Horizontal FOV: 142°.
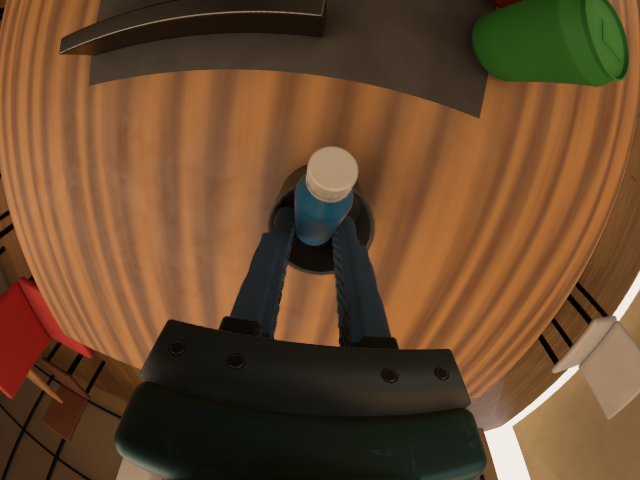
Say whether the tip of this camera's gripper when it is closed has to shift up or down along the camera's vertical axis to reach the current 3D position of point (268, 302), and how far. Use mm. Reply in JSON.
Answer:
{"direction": "down", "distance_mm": 33}

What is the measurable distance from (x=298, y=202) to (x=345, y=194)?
0.03m

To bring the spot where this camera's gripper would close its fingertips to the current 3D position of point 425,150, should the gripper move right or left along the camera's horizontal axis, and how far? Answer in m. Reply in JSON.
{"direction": "right", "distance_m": 0.089}

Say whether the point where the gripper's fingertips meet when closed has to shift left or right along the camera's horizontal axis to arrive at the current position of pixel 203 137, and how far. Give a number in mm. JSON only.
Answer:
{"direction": "left", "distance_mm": 92}

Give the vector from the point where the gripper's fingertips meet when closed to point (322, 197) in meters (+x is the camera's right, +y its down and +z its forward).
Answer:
(0.004, -0.005, -0.074)

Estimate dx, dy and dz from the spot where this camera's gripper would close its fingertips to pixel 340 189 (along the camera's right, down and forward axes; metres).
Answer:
(0.010, -0.006, -0.083)

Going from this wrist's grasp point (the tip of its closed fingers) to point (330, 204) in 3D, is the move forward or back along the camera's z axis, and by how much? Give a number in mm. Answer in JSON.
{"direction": "back", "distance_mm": 66}

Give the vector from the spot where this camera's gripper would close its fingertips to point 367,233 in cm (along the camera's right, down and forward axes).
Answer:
(3.7, 0.7, 1.1)

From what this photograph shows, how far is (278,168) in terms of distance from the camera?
19.9 cm

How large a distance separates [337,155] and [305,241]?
83 millimetres

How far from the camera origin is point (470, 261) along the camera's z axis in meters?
0.24

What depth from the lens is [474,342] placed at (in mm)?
313

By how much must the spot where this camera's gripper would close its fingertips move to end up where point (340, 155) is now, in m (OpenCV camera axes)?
(0.011, -0.019, -0.081)

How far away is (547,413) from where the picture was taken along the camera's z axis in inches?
94.79

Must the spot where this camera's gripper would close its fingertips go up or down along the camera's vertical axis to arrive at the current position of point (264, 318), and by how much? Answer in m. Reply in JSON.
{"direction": "down", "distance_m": 0.037}

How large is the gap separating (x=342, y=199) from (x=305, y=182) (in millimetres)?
17

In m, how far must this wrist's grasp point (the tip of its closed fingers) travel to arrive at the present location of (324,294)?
0.12

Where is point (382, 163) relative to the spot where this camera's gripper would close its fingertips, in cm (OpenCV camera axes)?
(5.3, -5.0, 2.8)

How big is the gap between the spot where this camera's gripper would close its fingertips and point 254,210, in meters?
0.07

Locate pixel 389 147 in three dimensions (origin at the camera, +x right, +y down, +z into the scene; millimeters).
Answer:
(55, -73, 189)
